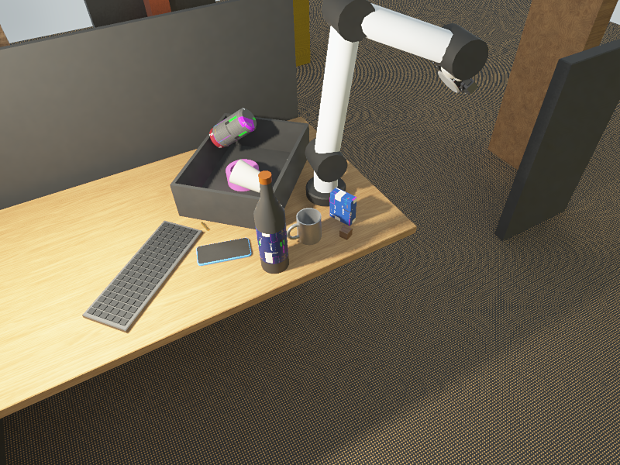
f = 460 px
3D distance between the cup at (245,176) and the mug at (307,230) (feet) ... 1
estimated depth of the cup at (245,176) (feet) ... 4
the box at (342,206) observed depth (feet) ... 4
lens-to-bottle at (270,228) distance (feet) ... 4
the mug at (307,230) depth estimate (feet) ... 4
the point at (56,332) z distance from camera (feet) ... 4
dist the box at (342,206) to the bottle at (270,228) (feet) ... 1
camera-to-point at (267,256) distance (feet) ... 4
